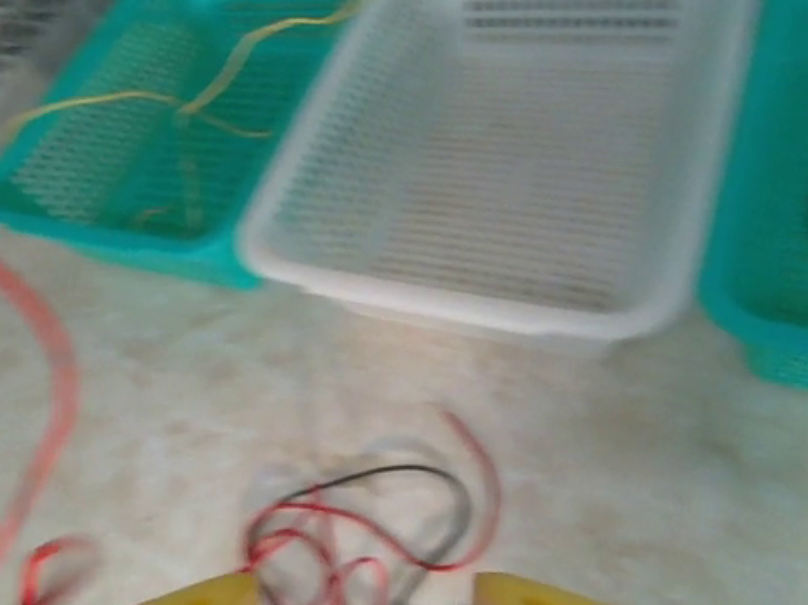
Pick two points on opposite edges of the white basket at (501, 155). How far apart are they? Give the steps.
Actual span ≈ 27.0 cm
Edges: (317, 80), (724, 147)
Span in pixels = sqrt((724 - 317)^2 + (147 - 80)^2) = 412 px
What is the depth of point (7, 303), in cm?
62.6
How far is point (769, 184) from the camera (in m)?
0.434
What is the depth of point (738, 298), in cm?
33.4
